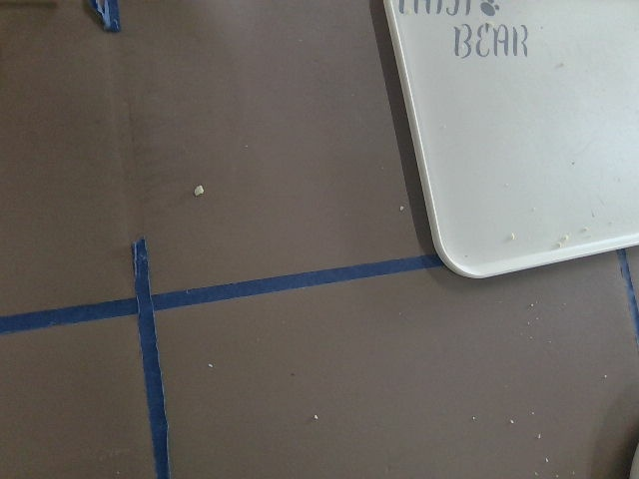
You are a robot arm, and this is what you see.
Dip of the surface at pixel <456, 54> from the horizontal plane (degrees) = 0
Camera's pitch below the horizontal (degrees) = 69
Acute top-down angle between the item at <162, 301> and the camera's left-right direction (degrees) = 9
